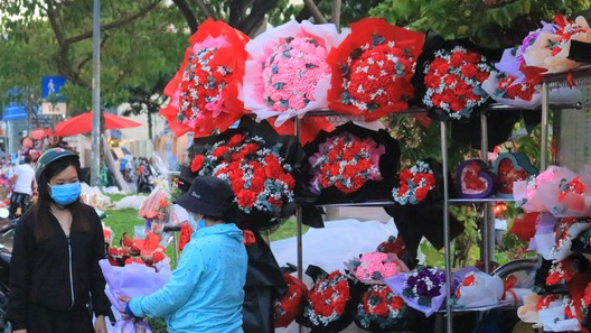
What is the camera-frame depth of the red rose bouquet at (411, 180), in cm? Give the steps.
Edges: (393, 188), (435, 188)
Actual size across the view: about 25.7 cm
Apparent size = 435 - 393 = 42 px
Focal length: about 1190 px
Distance from the camera = focal length * actual size / apparent size = 1190 * 25.7 / 42 = 728.2 cm
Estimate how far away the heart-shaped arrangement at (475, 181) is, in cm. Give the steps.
Edges: (454, 178), (496, 178)
Actual size across the view: about 24.9 cm
Apparent size = 496 - 454 = 42 px
Distance from the camera = focal length * actual size / apparent size = 1190 * 24.9 / 42 = 705.5 cm
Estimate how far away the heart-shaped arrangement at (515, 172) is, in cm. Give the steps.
Edges: (497, 191), (533, 164)
Actual size across the view: about 26.5 cm
Apparent size = sqrt((533 - 497)^2 + (191 - 164)^2) = 45 px
Distance from the camera = focal length * actual size / apparent size = 1190 * 26.5 / 45 = 700.8 cm
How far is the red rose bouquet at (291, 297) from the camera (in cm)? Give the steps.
Edges: (293, 274), (276, 328)
Actual size across the view: about 35.8 cm
Apparent size = sqrt((293 - 276)^2 + (328 - 274)^2) = 57 px
Distance from the camera = focal length * actual size / apparent size = 1190 * 35.8 / 57 = 747.4 cm
